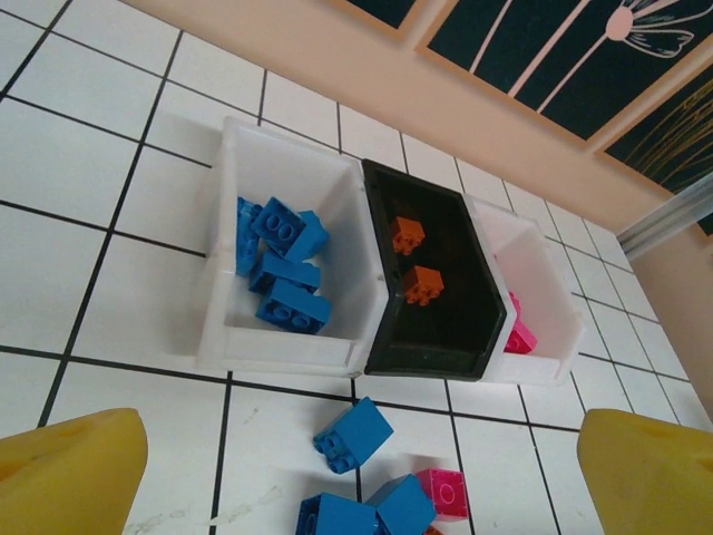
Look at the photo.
<question>Taking the orange-brown brick seen at (425, 287) as zero, is the gripper's sideways error toward the camera's right or left?</question>
<answer>left</answer>
<question>Taking the top-left corner as the origin, which would have the minimum y pixel coordinate, the orange-brown brick seen at (425, 287) or the blue lego seen at (358, 434)?</question>
<answer>the orange-brown brick</answer>
